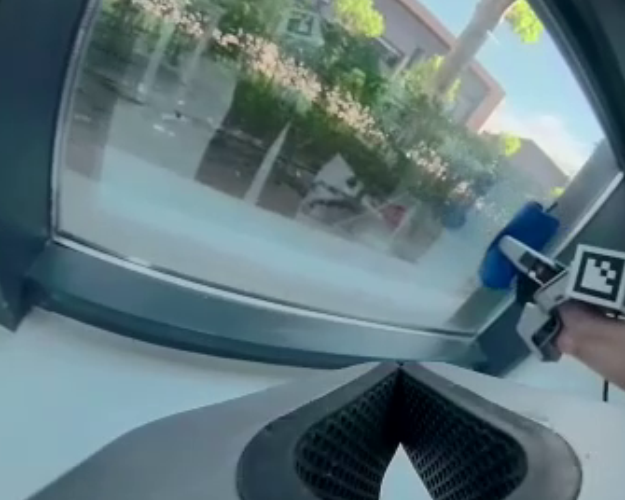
Report the depth value at the point at (437, 224). Give it in cm. Use a full sentence.
The camera sees the point at (437, 224) at a depth of 45.0 centimetres.
Depth ordering question: the point at (465, 403) in front of the point at (318, 140) relative to the camera? Return a boolean.
True
Is it the point at (166, 351) or the point at (204, 275) that's farther from the camera? Use a full sentence.
Between the point at (166, 351) and the point at (204, 275), the one lying at greater depth is the point at (204, 275).
What distance separates the point at (260, 232) from the camera (cm)? Use a full sentence.
In camera coordinates, the point at (260, 232) has a depth of 41.3 centimetres.
Could you tell me how far apart the point at (437, 224) and the point at (260, 232) really are (cm)? Use a full sentence.
Measured point to point, the point at (437, 224) and the point at (260, 232) are 29.1 centimetres apart.
